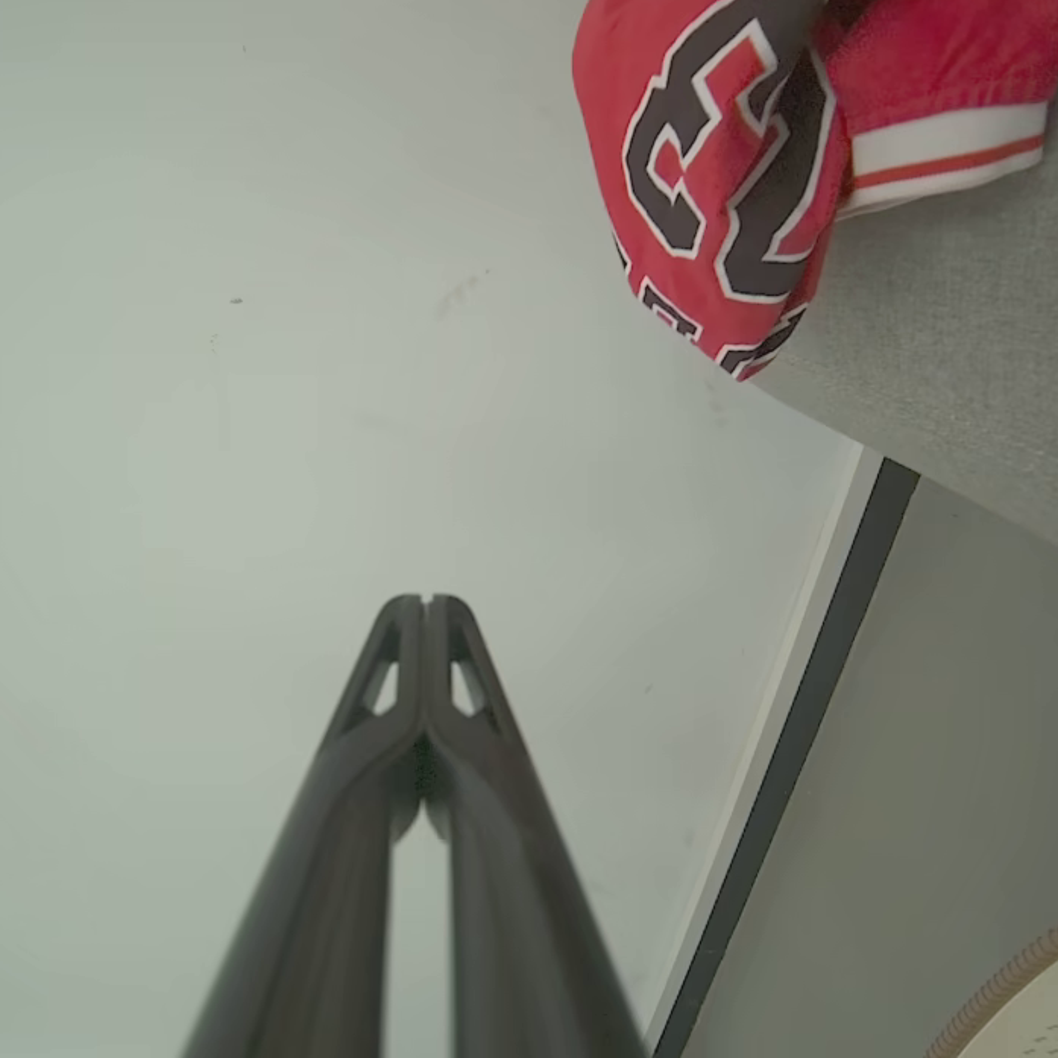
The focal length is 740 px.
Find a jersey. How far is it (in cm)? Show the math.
Pixel: (805, 91)
Edges: (597, 172), (1011, 172)
Apparent span = 1011 - 597 = 414 px
Real span ≈ 11.1 cm
Distance = focal length × real span / apparent span = 740 × 11.1 / 414 = 19.8 cm
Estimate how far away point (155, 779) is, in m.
0.747
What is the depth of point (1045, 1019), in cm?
37.7
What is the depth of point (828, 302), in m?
0.266
